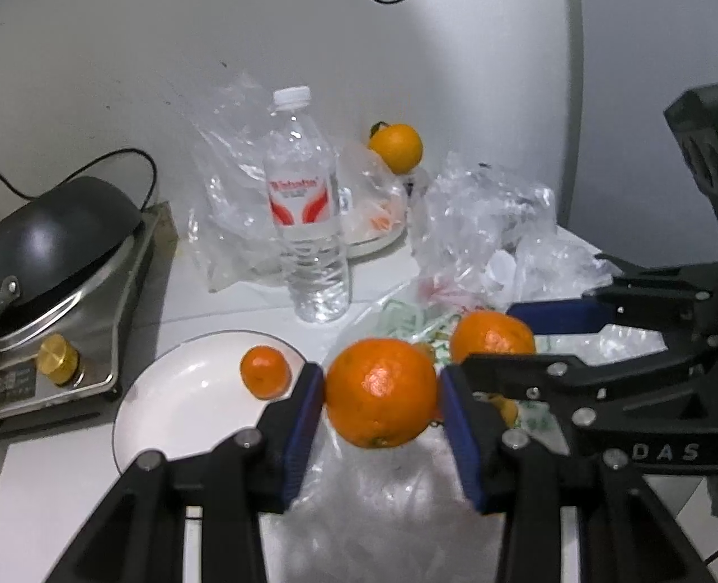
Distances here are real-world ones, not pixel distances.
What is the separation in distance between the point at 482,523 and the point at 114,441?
267 millimetres

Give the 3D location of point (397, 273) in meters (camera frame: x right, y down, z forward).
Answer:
(0.047, -0.022, 0.420)

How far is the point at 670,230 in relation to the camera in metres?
0.428

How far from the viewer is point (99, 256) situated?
331 millimetres

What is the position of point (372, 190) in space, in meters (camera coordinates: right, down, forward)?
(0.016, -0.130, 0.429)

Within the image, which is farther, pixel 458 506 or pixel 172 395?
pixel 172 395

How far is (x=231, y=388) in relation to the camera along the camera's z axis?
0.908ft

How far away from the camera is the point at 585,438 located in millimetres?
72

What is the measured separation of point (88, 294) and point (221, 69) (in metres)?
0.426

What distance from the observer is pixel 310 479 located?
8.13 inches

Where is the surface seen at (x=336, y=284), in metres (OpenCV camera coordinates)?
(-0.023, -0.007, 0.338)

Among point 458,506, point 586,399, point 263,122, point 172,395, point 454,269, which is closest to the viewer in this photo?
point 586,399

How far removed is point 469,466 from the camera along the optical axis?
0.075 metres

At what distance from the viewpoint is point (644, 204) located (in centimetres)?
45.5

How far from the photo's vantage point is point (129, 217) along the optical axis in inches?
15.80

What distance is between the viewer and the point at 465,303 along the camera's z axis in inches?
12.07

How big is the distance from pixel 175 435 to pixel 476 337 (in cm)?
24.2

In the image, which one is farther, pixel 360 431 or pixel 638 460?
pixel 360 431

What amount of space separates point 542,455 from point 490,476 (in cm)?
1.4

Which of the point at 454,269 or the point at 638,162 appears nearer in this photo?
the point at 454,269

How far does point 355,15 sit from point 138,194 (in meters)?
0.514

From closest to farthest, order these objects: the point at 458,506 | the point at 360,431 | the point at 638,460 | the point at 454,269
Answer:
the point at 638,460 → the point at 360,431 → the point at 458,506 → the point at 454,269
